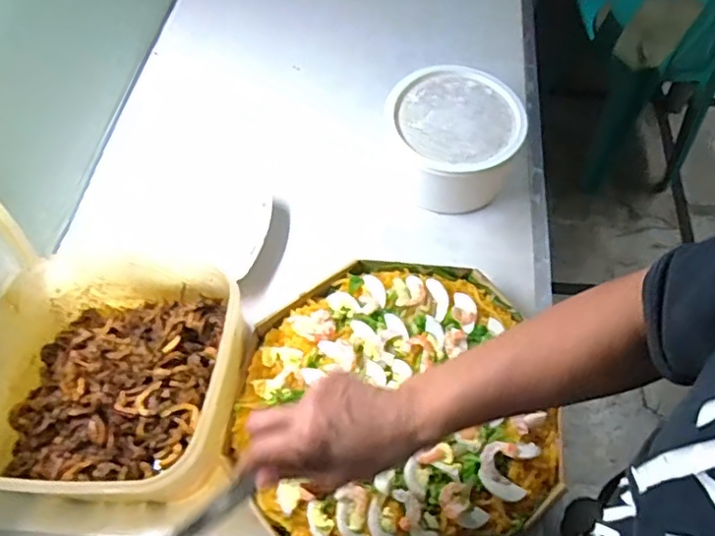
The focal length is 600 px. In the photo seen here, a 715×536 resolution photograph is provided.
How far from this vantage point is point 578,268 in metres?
1.381

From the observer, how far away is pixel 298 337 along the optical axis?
60.0 centimetres

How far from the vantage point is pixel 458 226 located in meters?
0.714

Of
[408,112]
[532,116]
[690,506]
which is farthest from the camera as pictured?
[532,116]

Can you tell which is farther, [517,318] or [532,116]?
[532,116]

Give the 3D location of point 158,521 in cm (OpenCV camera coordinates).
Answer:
(-17.2, 22.3, 56.5)

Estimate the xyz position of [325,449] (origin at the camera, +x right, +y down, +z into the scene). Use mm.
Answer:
(-20, 120, 408)

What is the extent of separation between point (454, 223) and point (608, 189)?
1.021 metres

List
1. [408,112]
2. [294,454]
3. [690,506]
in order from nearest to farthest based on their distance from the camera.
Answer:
[690,506], [294,454], [408,112]

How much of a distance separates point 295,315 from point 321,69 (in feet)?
1.731

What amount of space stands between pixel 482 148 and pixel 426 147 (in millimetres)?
64

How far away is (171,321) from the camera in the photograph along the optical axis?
0.628 metres

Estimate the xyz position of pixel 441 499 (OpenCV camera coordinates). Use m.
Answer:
(0.073, 0.197, 0.511)

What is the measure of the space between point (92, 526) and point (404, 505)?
28.0 cm

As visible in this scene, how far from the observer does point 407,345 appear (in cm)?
58.6

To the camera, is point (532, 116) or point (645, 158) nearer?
point (532, 116)

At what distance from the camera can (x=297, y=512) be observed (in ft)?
1.733

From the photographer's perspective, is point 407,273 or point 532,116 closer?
point 407,273

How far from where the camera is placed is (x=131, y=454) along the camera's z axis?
22.67 inches

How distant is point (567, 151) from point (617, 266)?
1.257ft

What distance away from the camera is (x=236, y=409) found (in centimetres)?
57.4

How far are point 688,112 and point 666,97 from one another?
0.301 feet

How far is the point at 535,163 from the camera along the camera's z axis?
748 mm
